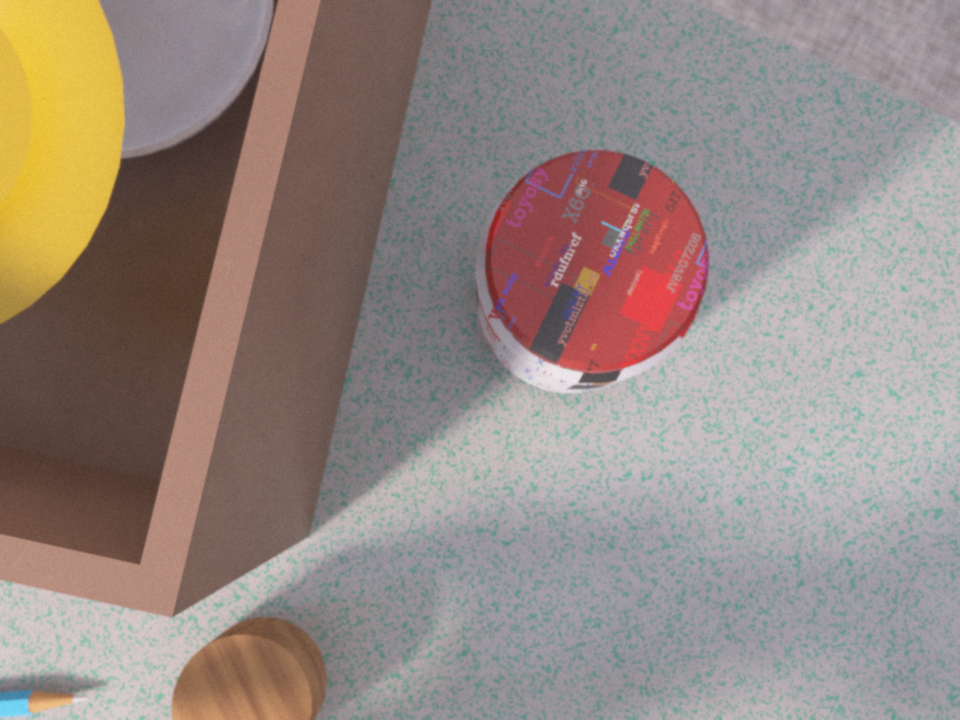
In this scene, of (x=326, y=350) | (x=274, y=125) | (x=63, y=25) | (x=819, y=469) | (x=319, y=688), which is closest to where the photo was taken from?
(x=274, y=125)

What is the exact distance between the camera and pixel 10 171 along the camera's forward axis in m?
0.270

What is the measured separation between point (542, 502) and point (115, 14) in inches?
11.46

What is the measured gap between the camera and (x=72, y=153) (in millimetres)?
263

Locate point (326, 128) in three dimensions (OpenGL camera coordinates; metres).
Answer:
(-0.045, 0.069, -0.258)

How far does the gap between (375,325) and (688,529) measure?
164mm

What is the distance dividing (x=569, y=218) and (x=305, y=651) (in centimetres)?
20.6

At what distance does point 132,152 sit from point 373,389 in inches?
5.47

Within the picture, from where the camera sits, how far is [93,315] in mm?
385

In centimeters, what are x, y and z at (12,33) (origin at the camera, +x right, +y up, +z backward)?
(-14.3, 10.0, -26.5)

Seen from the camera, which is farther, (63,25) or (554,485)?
(554,485)

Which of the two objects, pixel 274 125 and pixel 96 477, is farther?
pixel 96 477

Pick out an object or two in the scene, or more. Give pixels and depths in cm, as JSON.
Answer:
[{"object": "jar", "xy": [589, 271], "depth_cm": 29.4}]

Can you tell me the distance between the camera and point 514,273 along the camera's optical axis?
0.964 feet

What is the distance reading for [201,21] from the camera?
0.392 m

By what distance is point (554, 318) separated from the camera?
0.960ft

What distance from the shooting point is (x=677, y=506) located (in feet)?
1.248

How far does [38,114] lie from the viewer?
267 mm
